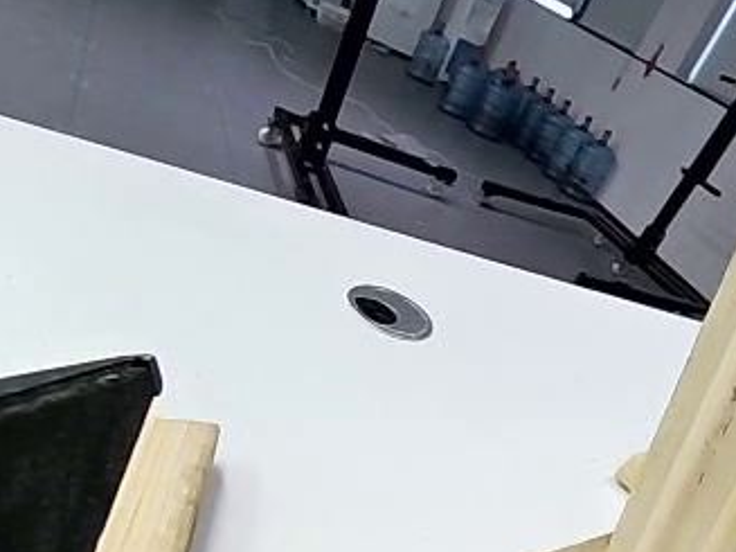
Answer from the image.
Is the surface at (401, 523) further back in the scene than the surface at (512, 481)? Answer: no
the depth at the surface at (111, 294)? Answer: 35.8 cm
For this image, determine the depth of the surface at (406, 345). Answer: 41.3 cm
